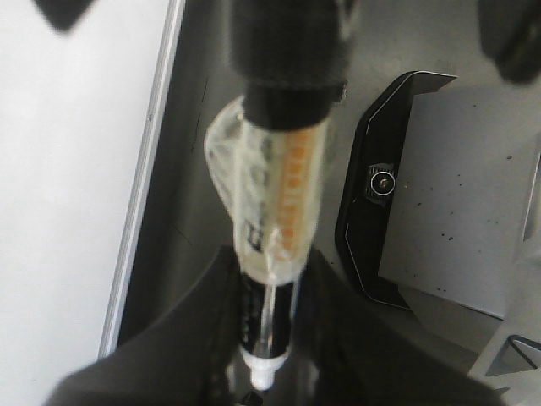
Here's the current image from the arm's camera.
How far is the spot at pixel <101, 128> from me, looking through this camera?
36.5 centimetres
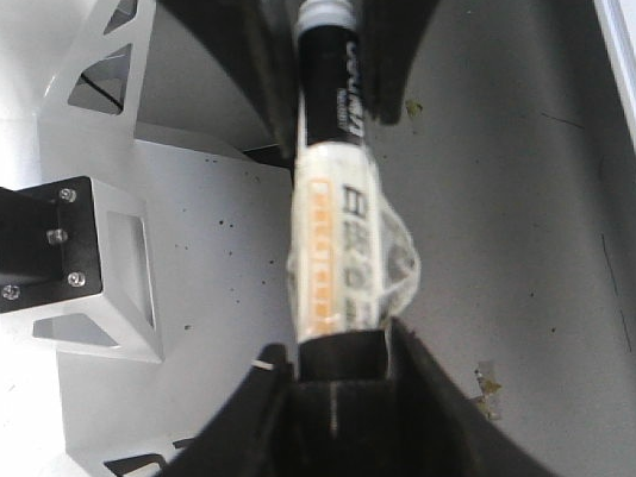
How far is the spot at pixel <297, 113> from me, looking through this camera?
11.6 centimetres
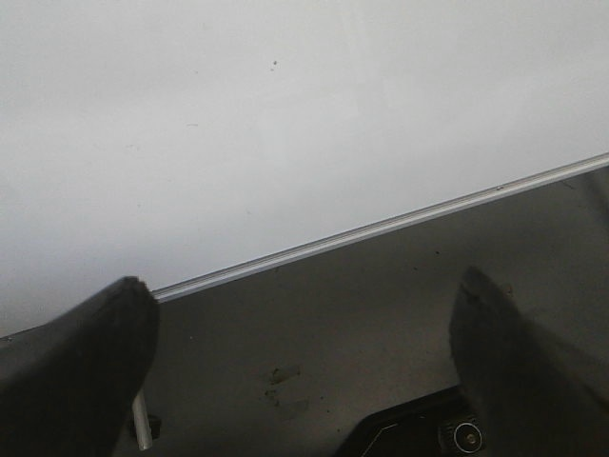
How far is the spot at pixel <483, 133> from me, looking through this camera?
41.5 centimetres
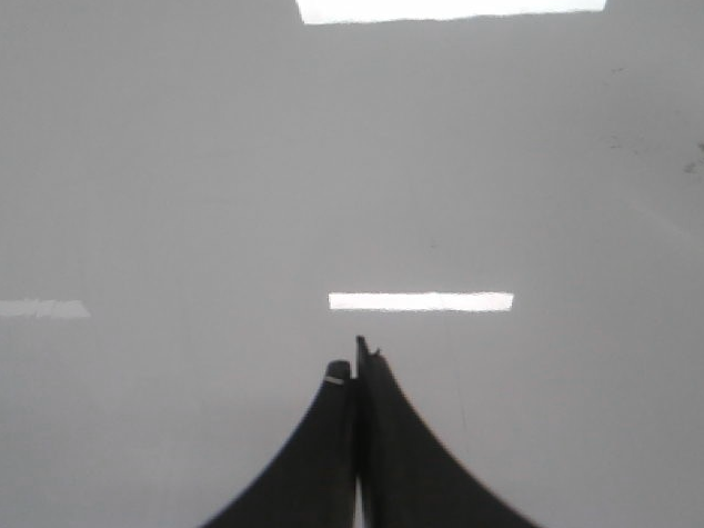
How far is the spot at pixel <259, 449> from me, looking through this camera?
35.9 centimetres
